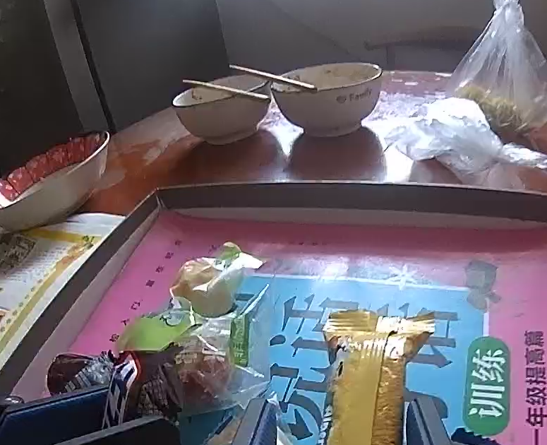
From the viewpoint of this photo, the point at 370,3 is 43.6 inches away.
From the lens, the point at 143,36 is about 38.5 inches away.
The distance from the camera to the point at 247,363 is 6.4 inches.
